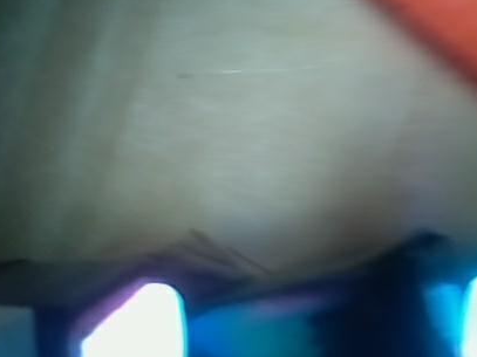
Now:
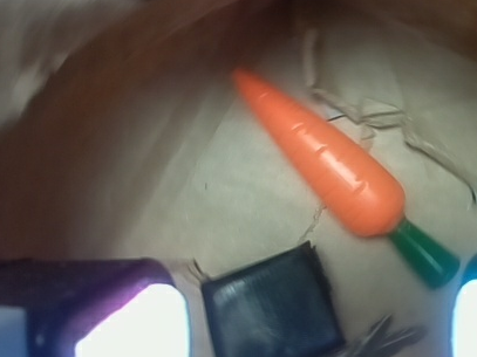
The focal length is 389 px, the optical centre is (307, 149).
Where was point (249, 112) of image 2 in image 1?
out of view
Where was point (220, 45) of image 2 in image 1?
out of view
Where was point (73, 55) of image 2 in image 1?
out of view
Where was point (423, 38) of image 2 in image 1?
out of view
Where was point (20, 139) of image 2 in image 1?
out of view
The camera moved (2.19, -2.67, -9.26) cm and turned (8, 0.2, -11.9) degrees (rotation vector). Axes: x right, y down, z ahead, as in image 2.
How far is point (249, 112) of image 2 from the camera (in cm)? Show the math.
In image 1: out of view, so can't triangulate
Estimated depth ≈ 18.6 cm
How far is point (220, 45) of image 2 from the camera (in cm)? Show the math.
In image 1: out of view, so can't triangulate
Estimated depth ≈ 18.7 cm
